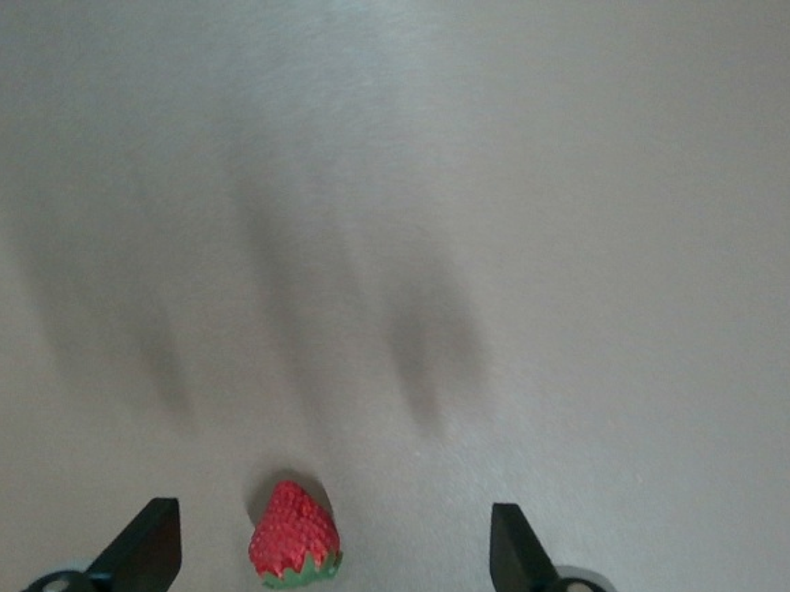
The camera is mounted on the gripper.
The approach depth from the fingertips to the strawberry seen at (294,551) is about 12 mm.
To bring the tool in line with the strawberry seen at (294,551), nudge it left.
